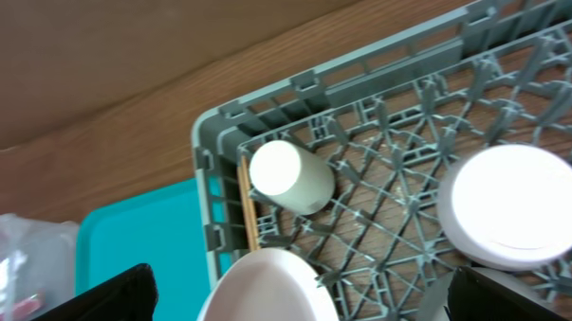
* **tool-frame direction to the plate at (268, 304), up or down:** down
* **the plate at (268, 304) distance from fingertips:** 0.218 m
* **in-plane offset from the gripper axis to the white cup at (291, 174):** 0.010 m left and 0.058 m down
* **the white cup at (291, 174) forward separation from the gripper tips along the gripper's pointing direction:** 0.199 m
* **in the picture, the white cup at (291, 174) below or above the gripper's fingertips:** above
